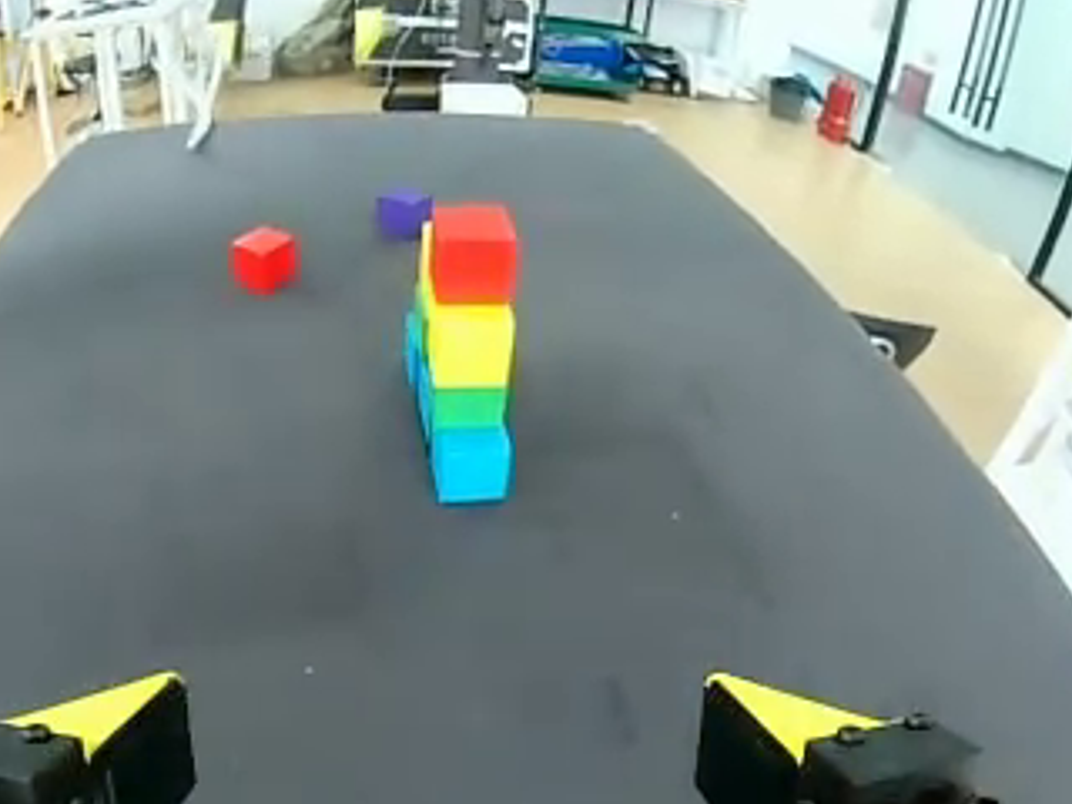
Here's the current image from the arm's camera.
the red cube at (474, 262) grasp width (cm) = 3.3
which nearer the small purple cube at (400, 212) or the red cube at (474, 262) = red cube
distance camera to the blue cube at (474, 460) (cm) = 30.5
distance between the small purple cube at (400, 212) and the red cube at (474, 262) (cm) = 26.2
